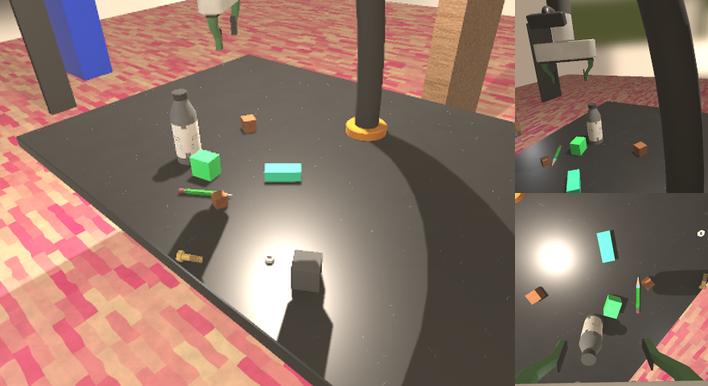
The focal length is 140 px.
Need depth of the spot at (564, 249) from the camera. Tell me briefly.

36.3 centimeters.

What depth would a depth sensor at the camera report for the pencil at (637, 296)? Tell me briefly.

Around 39.9 centimeters.

What's the z-distance of the cube at (647, 283) from the camera? Answer in a sentence.

It's roughly 37.6 centimeters from the lens.

If you measured straight from the bolt at (703, 282) to the bottle at (591, 339) with a ruler, what would you get? Answer in a sentence.

The distance is about 32.1 centimeters.

Estimate the distance between the camera and the block at (612, 306). Tell me briefly.

Somewhere near 36.9 centimeters.

Give me the depth of the spot at (697, 287). Tell me briefly.

Depth: 41.0 centimeters.

Where along the depth axis is the nut at (702, 234), counting from the camera? Answer in a sentence.

The nut at (702, 234) sits about 36.7 centimeters away.

What's the z-distance of the spot at (528, 278) from the camera? Tell me briefly.

Maybe 37.9 centimeters.

